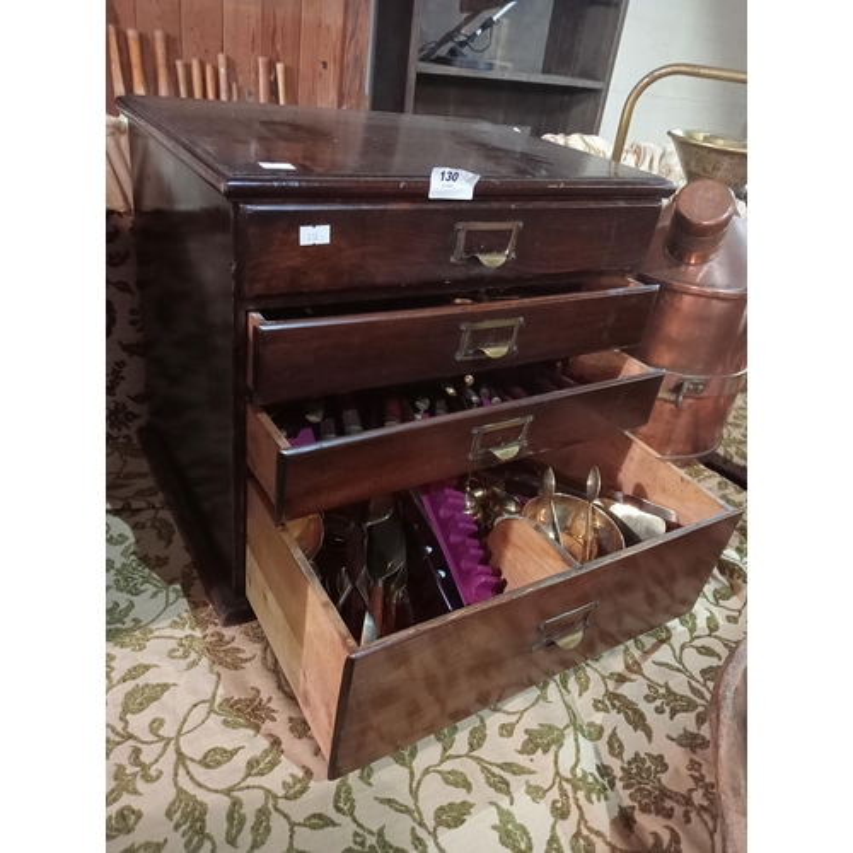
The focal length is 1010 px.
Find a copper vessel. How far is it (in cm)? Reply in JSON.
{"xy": [696, 319], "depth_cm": 124.2}
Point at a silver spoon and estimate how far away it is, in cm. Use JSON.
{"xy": [589, 509], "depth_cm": 105.0}
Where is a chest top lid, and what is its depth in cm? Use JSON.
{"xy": [367, 152], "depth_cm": 90.3}
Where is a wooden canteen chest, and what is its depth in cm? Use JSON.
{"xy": [365, 323], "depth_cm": 85.9}
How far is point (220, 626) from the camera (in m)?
1.024
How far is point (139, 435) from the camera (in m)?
1.250
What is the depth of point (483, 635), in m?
0.856
